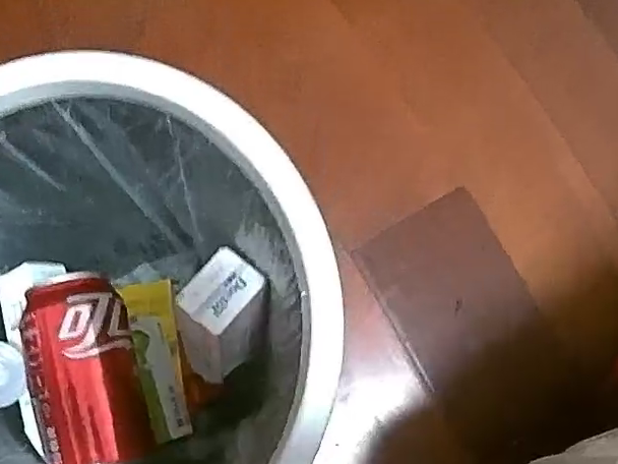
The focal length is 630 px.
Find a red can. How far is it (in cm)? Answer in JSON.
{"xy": [84, 390], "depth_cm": 32.4}
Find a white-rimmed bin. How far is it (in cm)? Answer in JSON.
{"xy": [113, 165], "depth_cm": 33.5}
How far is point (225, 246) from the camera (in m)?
0.375
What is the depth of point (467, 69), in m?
0.526
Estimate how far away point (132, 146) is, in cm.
31.1
